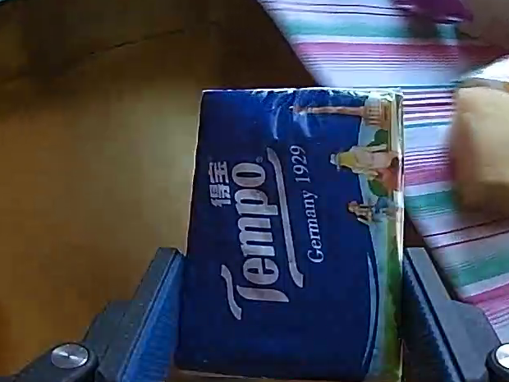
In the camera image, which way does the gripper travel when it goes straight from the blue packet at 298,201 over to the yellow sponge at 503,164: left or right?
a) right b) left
a
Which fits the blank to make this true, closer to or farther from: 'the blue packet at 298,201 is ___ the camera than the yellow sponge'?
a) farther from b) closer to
b
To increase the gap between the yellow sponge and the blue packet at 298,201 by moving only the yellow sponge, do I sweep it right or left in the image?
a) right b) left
a
